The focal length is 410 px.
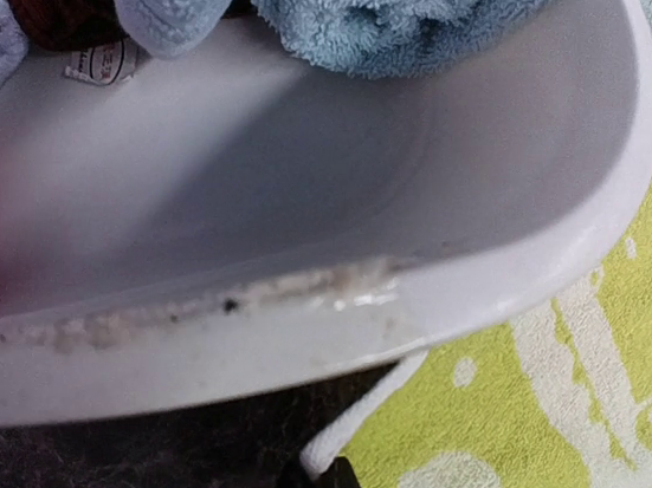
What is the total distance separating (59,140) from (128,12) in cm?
6.3

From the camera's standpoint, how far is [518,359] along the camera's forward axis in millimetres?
129

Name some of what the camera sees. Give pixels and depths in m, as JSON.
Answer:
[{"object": "white basin", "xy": [236, 175], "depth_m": 0.116}]

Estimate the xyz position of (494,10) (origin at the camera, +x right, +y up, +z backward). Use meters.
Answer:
(0.042, 0.058, -0.084)

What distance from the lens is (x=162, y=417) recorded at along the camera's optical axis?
0.351 ft

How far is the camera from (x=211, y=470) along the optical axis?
4.23 inches

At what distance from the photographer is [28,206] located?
0.339 feet

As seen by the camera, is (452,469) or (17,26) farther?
(452,469)

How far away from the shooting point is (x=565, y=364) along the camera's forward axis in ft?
0.434

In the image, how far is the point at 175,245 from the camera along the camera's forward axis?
0.363 ft

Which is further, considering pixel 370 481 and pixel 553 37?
pixel 370 481

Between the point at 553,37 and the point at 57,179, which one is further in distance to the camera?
the point at 57,179

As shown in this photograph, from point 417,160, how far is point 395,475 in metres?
0.100

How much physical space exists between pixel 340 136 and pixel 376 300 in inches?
3.60

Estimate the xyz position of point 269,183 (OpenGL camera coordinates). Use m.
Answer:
(-0.016, 0.018, -0.117)

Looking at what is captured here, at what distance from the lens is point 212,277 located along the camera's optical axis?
0.110 m

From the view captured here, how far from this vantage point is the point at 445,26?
0.099m

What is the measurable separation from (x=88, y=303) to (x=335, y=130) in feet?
0.297
